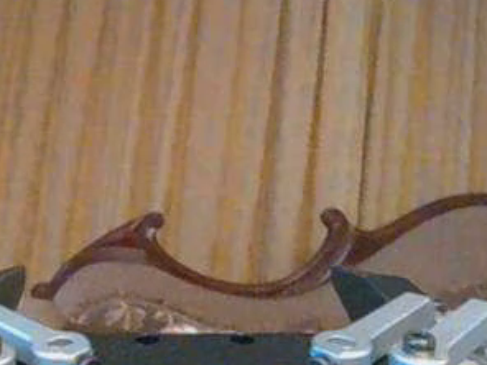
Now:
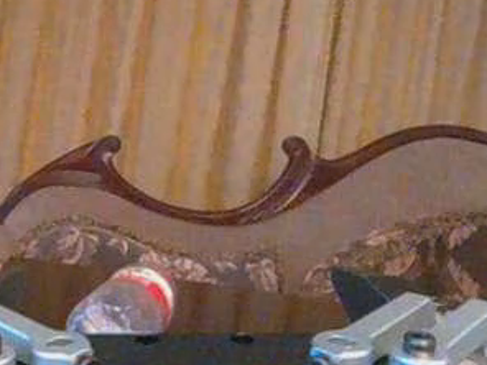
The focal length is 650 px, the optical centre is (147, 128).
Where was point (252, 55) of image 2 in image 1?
[288, 131]
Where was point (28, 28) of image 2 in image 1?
[74, 113]
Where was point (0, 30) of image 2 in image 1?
[48, 115]
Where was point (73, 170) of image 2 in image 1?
[118, 246]
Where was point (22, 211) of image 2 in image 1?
[71, 287]
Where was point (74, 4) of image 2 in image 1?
[116, 88]
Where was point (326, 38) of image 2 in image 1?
[360, 112]
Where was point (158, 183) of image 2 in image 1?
[201, 258]
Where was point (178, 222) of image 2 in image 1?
[221, 296]
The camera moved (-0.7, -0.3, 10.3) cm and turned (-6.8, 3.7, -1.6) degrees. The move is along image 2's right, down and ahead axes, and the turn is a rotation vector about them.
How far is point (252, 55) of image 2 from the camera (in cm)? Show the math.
Same point in image 1: (288, 131)
Lens distortion: small
Without the rotation = (288, 131) rotated by (6.8, -3.7, 1.6) degrees = (246, 57)
Disparity in x = 246 − 252 = -6 px, too small to triangulate
Depth by eye ≈ 243.2 cm
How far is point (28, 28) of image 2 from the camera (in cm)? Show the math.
Same point in image 1: (74, 113)
Lens distortion: small
Without the rotation = (74, 113) rotated by (6.8, -3.7, 1.6) degrees = (32, 32)
Disparity in x = 32 − 28 = 4 px, too small to triangulate
Depth by eye ≈ 242.6 cm
